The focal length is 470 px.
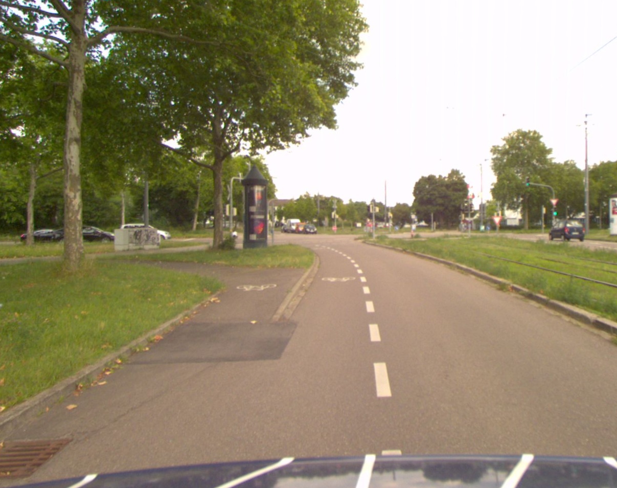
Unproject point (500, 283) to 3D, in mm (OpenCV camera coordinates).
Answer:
(4690, 962, 10775)

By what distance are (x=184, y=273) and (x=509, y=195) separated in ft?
235

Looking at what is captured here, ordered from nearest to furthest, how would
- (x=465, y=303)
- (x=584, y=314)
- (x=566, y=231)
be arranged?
(x=584, y=314) < (x=465, y=303) < (x=566, y=231)

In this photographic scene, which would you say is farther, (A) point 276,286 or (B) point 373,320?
(A) point 276,286

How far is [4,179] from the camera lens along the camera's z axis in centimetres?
5644

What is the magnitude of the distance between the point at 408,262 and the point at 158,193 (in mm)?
62238

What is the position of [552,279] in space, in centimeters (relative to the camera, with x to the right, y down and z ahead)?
(702, 101, 1251)

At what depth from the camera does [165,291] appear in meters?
10.5

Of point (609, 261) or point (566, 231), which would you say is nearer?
point (609, 261)

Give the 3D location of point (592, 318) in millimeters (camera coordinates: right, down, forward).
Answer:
(4441, 1174, 6745)

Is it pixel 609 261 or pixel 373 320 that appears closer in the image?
pixel 373 320

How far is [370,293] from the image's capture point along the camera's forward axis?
1073cm

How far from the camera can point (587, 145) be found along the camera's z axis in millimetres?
39358

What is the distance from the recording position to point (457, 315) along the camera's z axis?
795 centimetres

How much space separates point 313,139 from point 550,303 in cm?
1242

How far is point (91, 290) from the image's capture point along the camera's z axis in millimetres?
10558

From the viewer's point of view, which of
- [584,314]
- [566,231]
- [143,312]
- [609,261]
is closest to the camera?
[584,314]

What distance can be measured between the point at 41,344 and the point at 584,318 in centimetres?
740

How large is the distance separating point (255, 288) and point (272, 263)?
5.75 metres

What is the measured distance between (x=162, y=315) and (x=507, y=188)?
76241mm

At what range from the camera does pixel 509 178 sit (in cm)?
7429

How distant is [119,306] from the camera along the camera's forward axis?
887 centimetres

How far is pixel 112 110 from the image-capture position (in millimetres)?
17019
